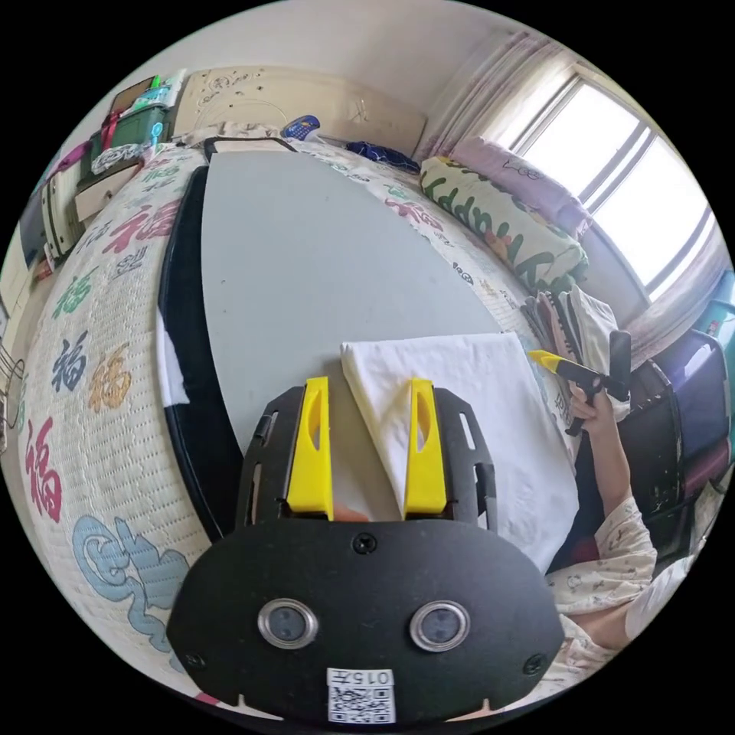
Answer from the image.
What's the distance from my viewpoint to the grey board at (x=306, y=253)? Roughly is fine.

34cm

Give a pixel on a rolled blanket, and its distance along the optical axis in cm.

(x=505, y=222), 83cm

